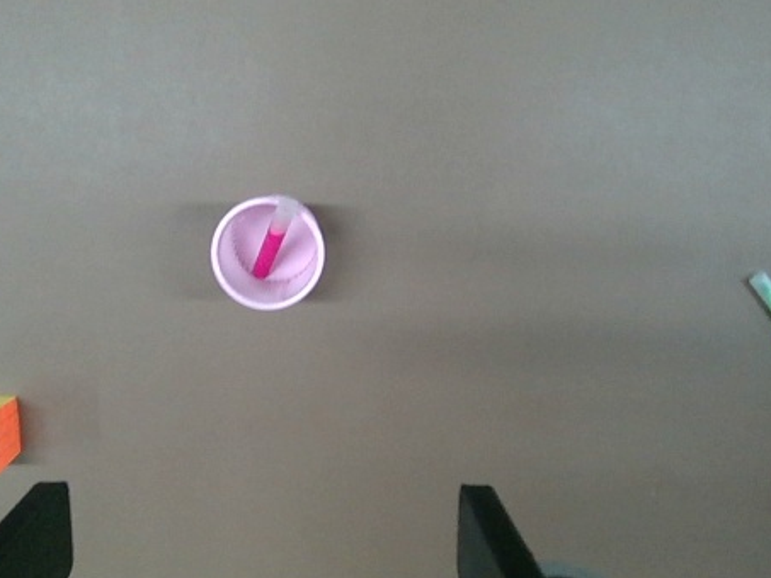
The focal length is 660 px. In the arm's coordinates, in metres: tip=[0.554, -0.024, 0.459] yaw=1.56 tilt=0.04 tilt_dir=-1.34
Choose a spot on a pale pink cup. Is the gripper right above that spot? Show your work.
Pale pink cup: pixel (266, 254)
Where the gripper would land: (316, 293)
Error right in the image ≈ -0.041 m
Error up in the image ≈ 0.041 m
Image right, in the arm's axes = (cos(yaw), sin(yaw)) = (cos(1.56), sin(1.56)) = (0.011, 1.000)
Image up, in the arm's axes = (-sin(yaw), cos(yaw)) = (-1.000, 0.011)
Move = error right × image right + error up × image up = -0.041 × (0.011, 1.000) + 0.041 × (-1.000, 0.011) = (-0.041, -0.041) m
Target = tip + move = (0.554, -0.024) + (-0.041, -0.041) = (0.513, -0.065) m
Length of the move = √((-0.041)² + (-0.041)²) = 0.058 m
Lined up (within 0.02 m)? 0.058 ≥ 0.02, so no
